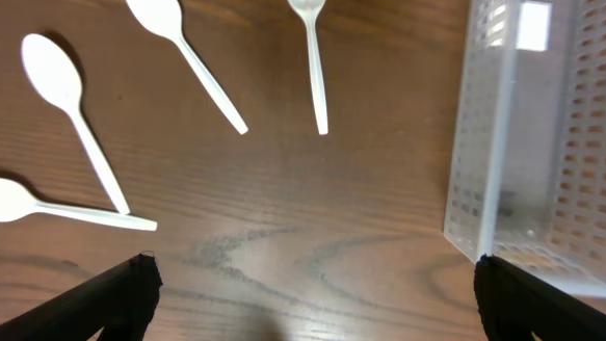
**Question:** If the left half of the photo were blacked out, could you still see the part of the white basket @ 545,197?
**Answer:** yes

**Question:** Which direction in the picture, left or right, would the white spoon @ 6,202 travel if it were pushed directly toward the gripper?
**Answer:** right

